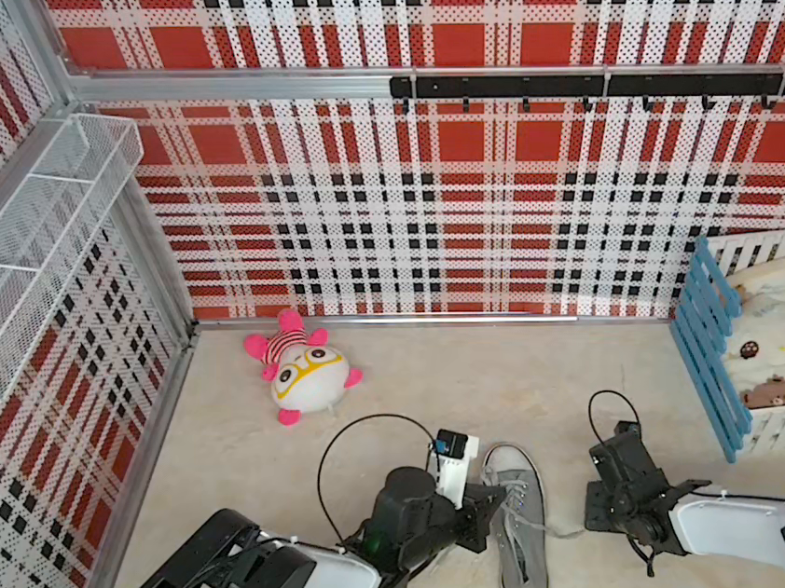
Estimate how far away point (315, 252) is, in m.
1.194
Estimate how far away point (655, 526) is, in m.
0.721
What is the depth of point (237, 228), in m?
1.151
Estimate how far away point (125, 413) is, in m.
1.099
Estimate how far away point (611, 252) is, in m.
1.188
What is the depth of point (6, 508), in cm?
81.7
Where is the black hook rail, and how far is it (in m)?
(768, 87), 0.902 m
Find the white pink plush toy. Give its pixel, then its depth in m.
(307, 372), 1.065 m
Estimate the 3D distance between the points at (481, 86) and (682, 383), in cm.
57.3
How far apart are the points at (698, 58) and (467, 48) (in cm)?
30.9
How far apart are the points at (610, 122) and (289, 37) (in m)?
0.453
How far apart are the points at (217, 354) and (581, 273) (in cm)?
66.2
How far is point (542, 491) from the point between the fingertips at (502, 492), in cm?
9.0
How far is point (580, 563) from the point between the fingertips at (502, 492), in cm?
15.3
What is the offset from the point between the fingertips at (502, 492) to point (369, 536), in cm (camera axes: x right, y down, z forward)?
-15.1, 2.2, -16.9
